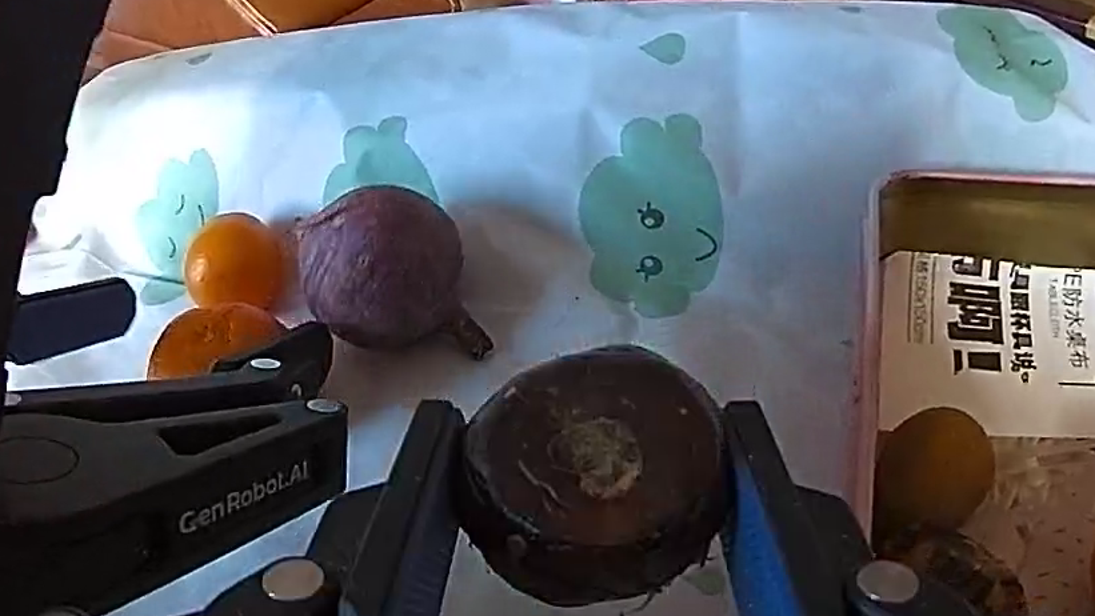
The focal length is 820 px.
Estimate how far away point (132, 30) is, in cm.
134.2
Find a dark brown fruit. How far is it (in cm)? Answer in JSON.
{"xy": [590, 490], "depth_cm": 9.7}
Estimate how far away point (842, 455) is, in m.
0.19
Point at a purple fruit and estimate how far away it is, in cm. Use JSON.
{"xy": [383, 248], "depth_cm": 21.6}
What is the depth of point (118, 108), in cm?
31.2
